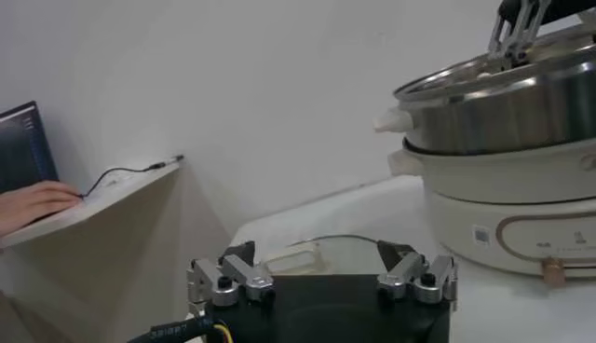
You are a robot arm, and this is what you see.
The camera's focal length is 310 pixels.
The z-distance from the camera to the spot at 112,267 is 879 mm.
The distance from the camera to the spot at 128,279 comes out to 886 mm.
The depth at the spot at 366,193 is 703 mm.
